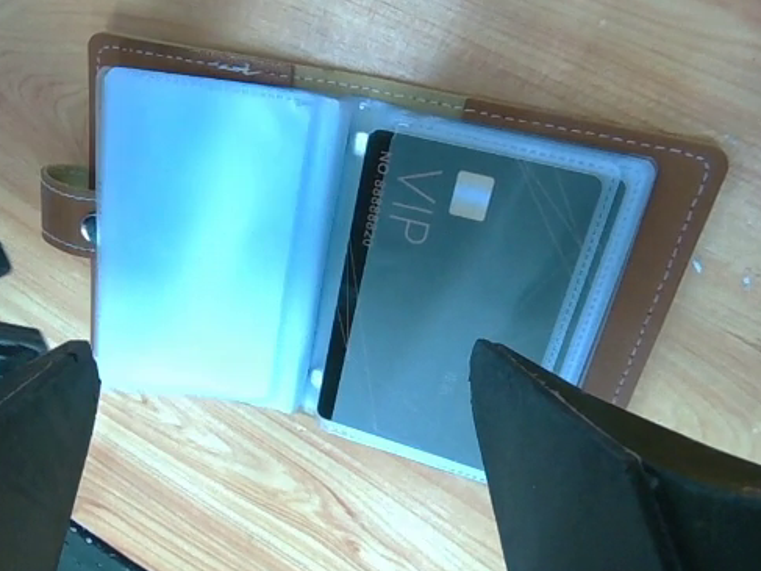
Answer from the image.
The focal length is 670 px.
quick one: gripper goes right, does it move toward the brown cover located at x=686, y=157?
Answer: Yes
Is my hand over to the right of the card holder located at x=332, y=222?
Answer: No
